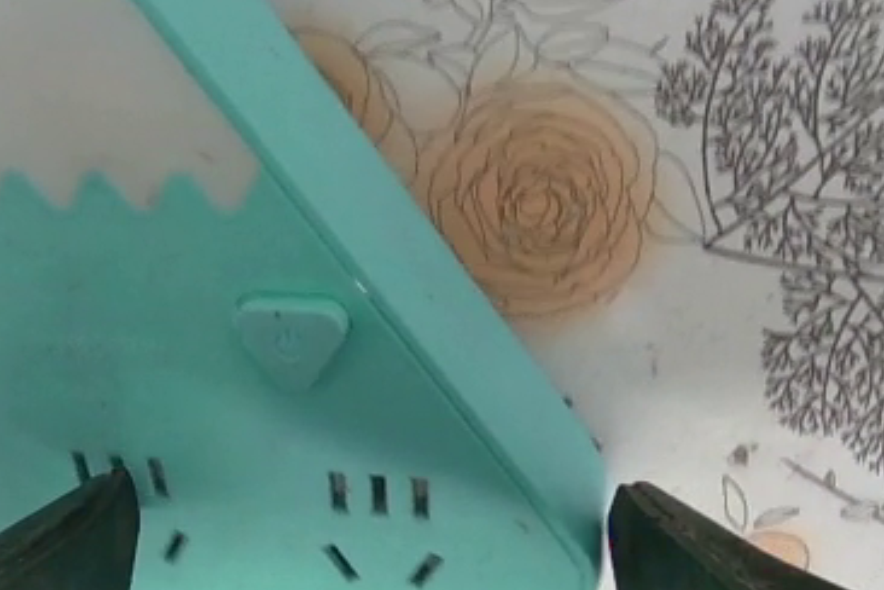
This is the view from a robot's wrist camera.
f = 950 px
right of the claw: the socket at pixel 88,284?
no
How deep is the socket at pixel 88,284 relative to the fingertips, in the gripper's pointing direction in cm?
about 1.1 centimeters
